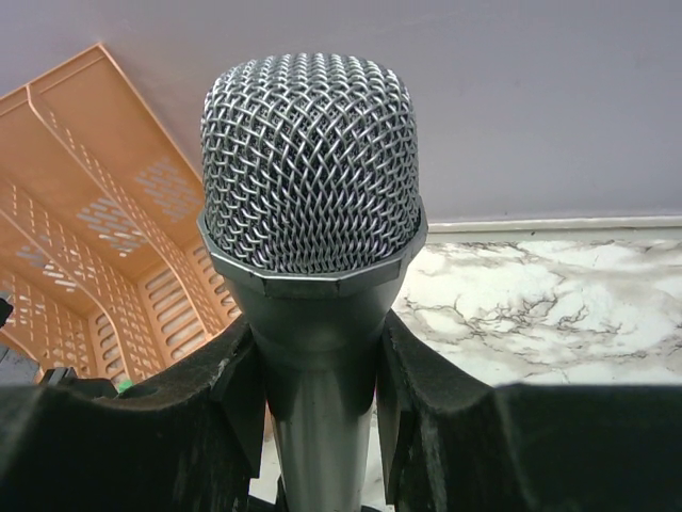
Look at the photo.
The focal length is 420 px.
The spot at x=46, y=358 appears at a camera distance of 471 mm.
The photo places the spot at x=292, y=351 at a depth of 96 mm.
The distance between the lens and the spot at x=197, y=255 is 565 mm.
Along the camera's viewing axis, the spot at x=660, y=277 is 365 mm out.
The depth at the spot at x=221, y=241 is 84 mm.
